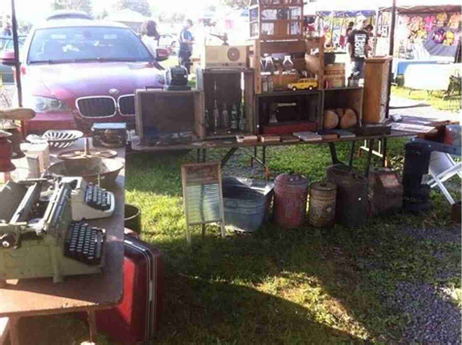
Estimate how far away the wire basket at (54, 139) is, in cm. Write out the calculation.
Edges: (26, 137), (82, 137)
Actual span ≈ 38.6 cm
Span in the image = 82 - 26 = 56 px
Focal length ≈ 480 px
Depth = focal length · actual span / span in the image = 480 · 38.6 / 56 = 330.9 cm
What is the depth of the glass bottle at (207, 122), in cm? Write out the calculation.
Edges: (207, 109), (207, 132)
Actual span ≈ 20.6 cm
Span in the image = 132 - 109 = 23 px
Depth = focal length · actual span / span in the image = 480 · 20.6 / 23 = 429.9 cm
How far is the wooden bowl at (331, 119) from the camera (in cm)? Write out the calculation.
Edges: (331, 109), (331, 129)
Actual span ≈ 17.9 cm
Span in the image = 129 - 109 = 20 px
Depth = focal length · actual span / span in the image = 480 · 17.9 / 20 = 429.6 cm
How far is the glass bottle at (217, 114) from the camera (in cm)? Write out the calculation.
Edges: (216, 99), (216, 133)
Actual span ≈ 29.3 cm
Span in the image = 133 - 99 = 34 px
Depth = focal length · actual span / span in the image = 480 · 29.3 / 34 = 413.6 cm
